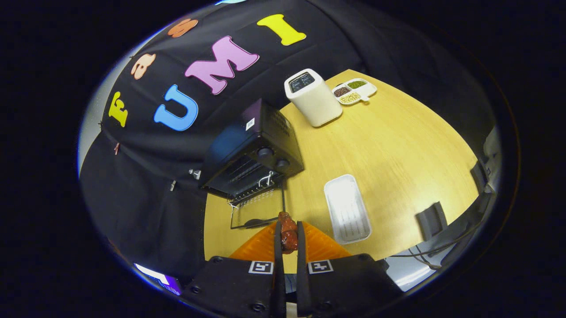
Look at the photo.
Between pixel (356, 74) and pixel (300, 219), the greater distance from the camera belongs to pixel (356, 74).
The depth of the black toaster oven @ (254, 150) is 314 mm.
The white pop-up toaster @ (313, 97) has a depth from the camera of 346 mm.
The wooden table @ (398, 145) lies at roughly 261 mm from the camera.
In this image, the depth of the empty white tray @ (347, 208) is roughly 267 mm.
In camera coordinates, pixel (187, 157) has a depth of 879 mm.
